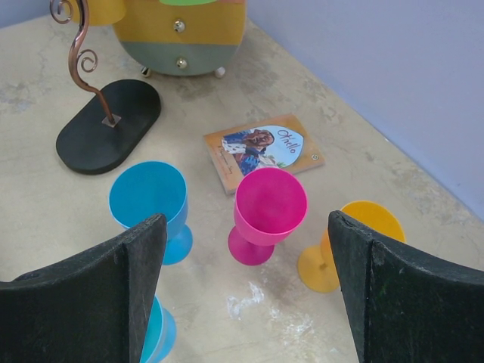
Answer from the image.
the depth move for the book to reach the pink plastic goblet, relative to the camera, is closer
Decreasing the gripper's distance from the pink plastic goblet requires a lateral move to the right.
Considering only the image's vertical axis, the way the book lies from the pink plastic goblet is up.
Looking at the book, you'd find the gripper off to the left in this shot.
